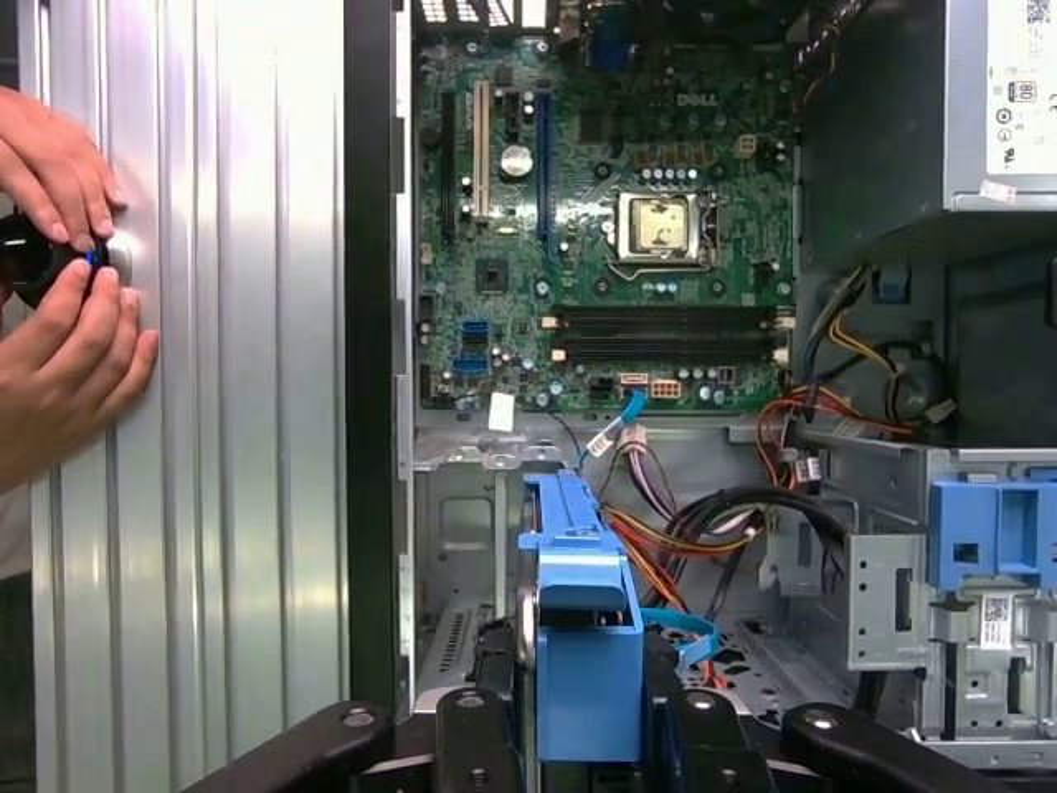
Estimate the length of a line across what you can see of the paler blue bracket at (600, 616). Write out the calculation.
Actual size ≈ 2.0 cm
Endpoints: (539, 622), (639, 613)
Size in the image = √((639 − 539)² + (622 − 613)²) = 100 px
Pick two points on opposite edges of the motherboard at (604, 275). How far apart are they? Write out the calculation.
Actual size ≈ 22.9 cm
Endpoints: (603, 408), (606, 49)
Size in the image = √((606 − 603)² + (408 − 49)²) = 359 px
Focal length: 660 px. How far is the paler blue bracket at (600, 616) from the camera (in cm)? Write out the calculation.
Depth = focal length × actual size ÷ size in the image = 660 × 2.0 ÷ 100 = 13.2 cm
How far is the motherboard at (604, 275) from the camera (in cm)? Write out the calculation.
Depth = focal length × actual size ÷ size in the image = 660 × 22.9 ÷ 359 = 42.1 cm
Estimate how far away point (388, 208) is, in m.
0.268
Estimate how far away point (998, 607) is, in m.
0.284
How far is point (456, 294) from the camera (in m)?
0.424
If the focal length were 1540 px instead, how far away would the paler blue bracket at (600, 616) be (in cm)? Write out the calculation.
Depth = focal length × actual size ÷ size in the image = 1540 × 2.0 ÷ 100 = 30.8 cm
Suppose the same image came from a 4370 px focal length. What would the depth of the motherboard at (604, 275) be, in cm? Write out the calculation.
Depth = focal length × actual size ÷ size in the image = 4370 × 22.9 ÷ 359 = 278.8 cm
